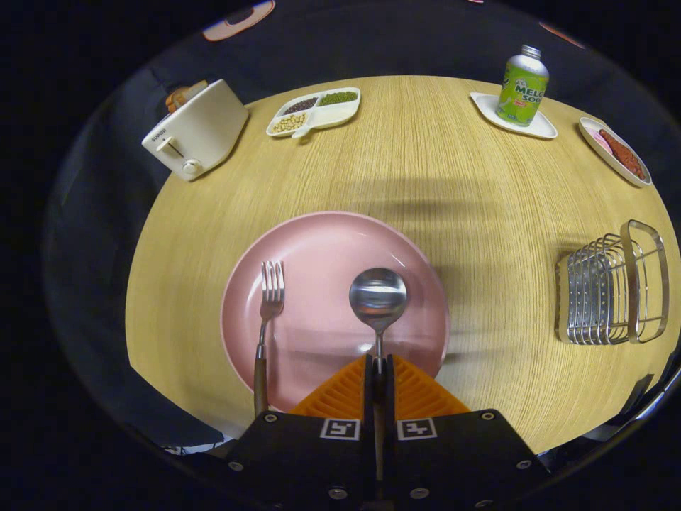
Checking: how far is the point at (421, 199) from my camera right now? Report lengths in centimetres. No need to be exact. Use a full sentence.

The point at (421, 199) sits 22 centimetres from the camera.

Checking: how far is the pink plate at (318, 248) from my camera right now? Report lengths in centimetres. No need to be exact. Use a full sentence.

The pink plate at (318, 248) sits 22 centimetres from the camera.

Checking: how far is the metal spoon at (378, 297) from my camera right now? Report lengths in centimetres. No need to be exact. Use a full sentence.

The metal spoon at (378, 297) sits 15 centimetres from the camera.

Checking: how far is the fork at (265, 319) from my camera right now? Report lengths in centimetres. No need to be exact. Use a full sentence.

The fork at (265, 319) sits 20 centimetres from the camera.

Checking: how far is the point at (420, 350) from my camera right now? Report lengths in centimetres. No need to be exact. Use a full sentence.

The point at (420, 350) sits 16 centimetres from the camera.

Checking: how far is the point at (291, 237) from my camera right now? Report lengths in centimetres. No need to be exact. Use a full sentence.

The point at (291, 237) sits 22 centimetres from the camera.

